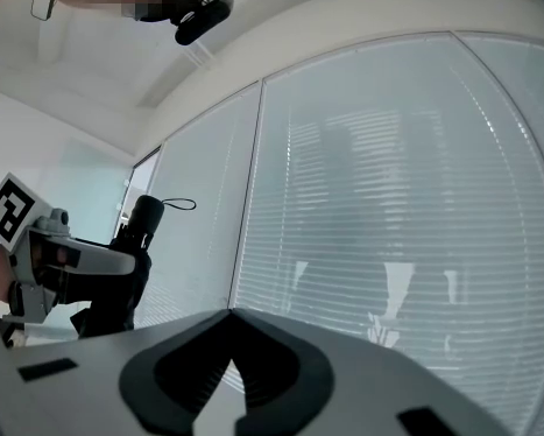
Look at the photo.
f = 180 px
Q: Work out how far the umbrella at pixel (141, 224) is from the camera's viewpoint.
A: 18.9 cm
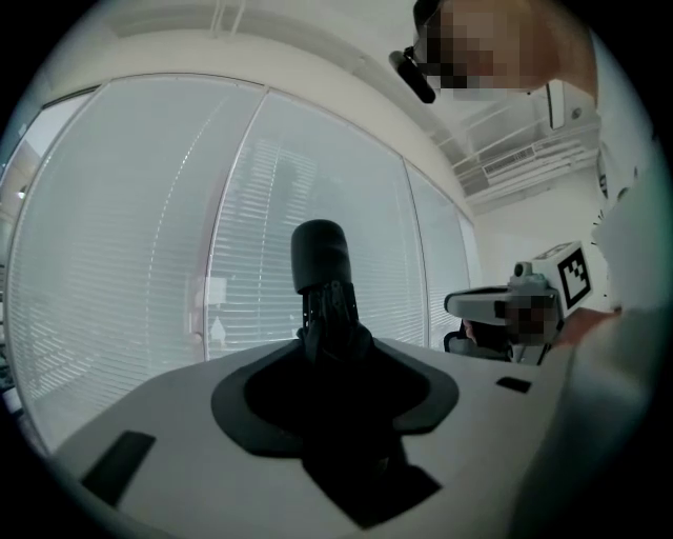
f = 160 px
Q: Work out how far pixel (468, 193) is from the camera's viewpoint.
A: 250.8 cm
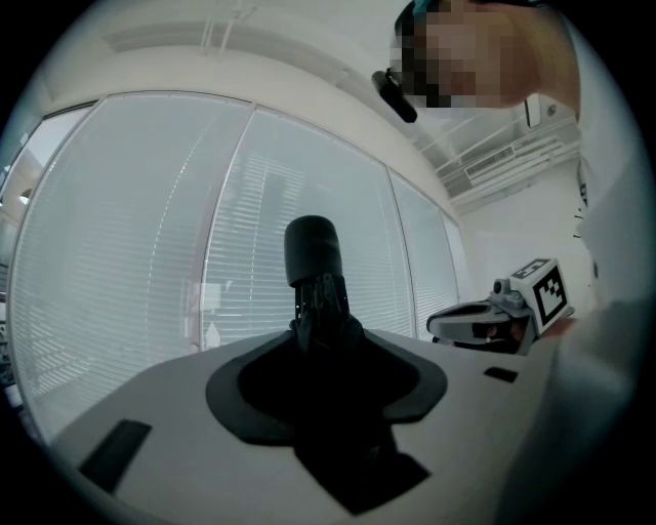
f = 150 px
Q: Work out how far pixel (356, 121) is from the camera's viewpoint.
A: 118.6 cm
